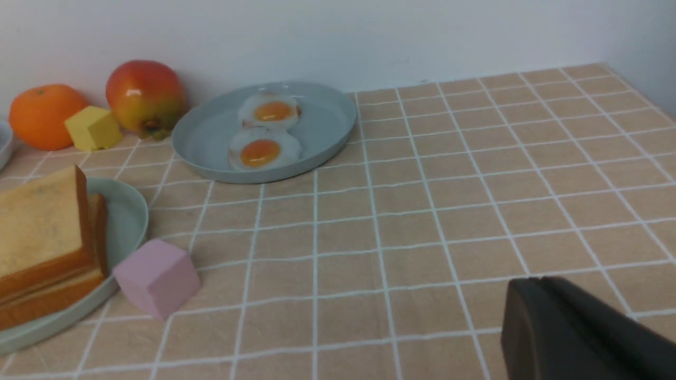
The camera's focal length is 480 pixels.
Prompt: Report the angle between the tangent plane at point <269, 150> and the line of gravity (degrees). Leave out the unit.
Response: 81

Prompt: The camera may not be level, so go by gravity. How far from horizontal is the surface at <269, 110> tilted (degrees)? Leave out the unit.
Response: 6

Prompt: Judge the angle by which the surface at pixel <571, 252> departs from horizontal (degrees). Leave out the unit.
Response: 0

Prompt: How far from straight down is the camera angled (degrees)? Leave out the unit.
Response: 53

